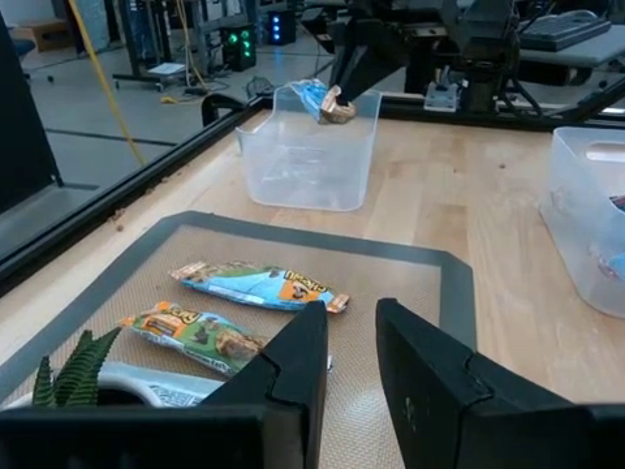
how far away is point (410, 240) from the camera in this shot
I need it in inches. Maybe 15.5 inches.
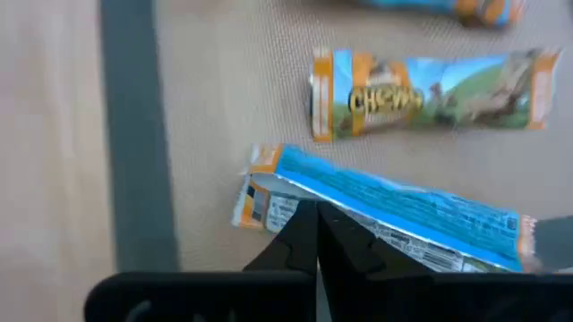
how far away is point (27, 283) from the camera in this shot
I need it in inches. Maybe 4.4 inches.
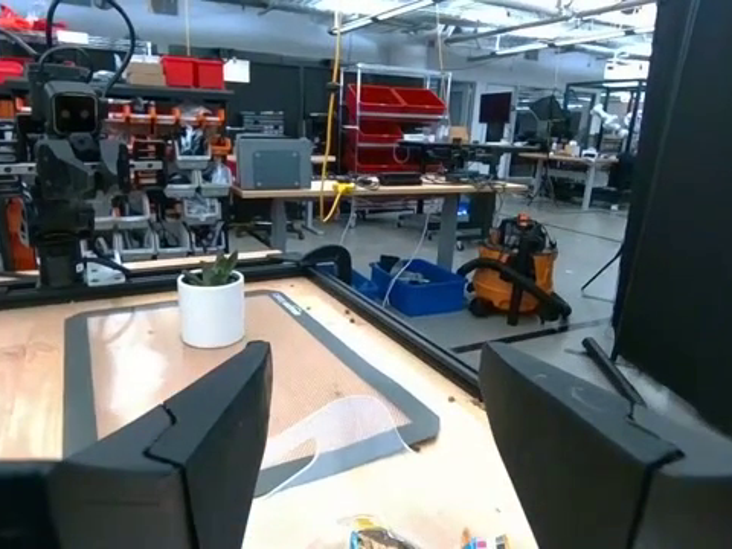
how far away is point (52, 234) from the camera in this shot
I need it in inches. Maybe 25.0 inches.
